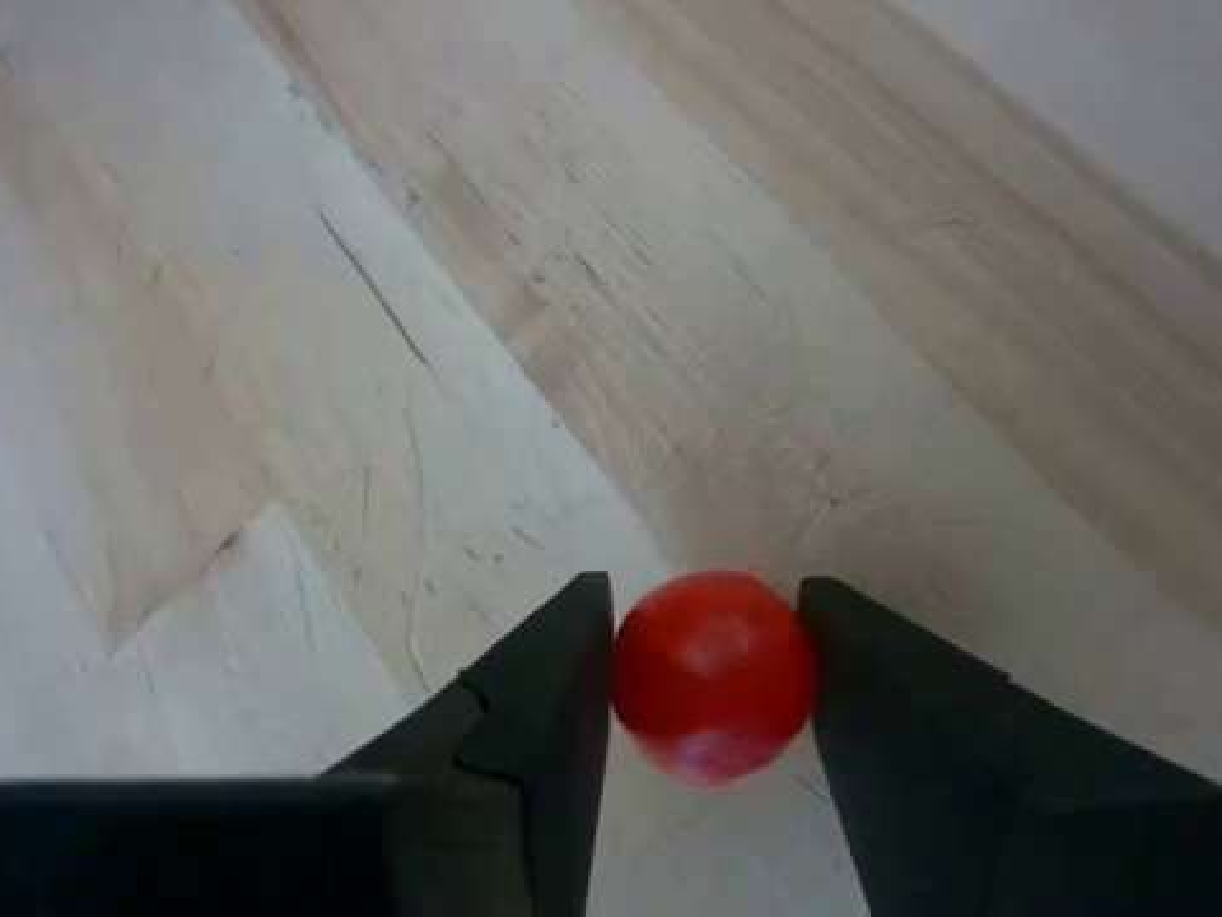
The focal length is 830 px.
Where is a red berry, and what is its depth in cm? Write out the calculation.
Pixel: (709, 673)
Opposite edges: (665, 583), (757, 767)
Apparent span = sqrt((757 - 665)^2 + (767 - 583)^2) = 206 px
True span: about 2.3 cm
Depth = focal length * true span / apparent span = 830 * 2.3 / 206 = 9.3 cm
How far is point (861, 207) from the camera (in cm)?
11.4
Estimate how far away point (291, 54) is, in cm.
14.6
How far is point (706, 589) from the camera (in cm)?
9.6
